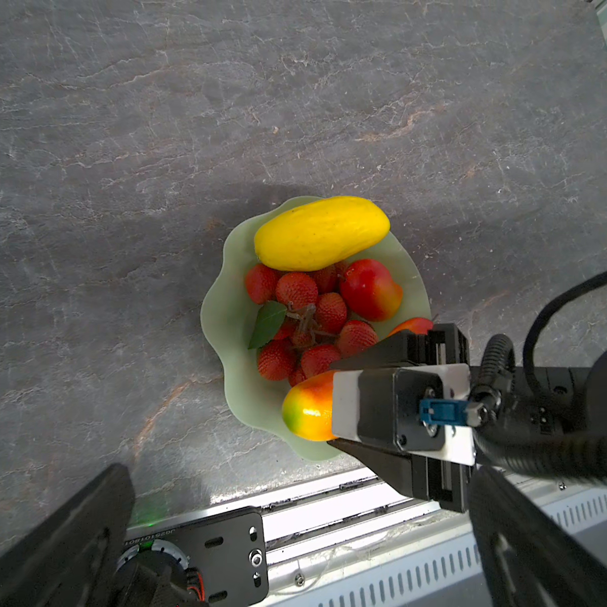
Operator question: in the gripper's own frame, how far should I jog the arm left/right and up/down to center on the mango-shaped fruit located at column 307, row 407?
Right: 9 mm, then down: 86 mm.

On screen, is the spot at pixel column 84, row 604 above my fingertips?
No.

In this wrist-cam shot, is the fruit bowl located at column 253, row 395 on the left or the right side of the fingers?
Left.

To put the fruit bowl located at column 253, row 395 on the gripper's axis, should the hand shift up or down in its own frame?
Down.

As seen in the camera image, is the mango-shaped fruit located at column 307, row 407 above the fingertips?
Yes.

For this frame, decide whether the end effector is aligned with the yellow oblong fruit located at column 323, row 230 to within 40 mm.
Yes.

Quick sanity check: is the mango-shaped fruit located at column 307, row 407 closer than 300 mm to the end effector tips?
Yes.

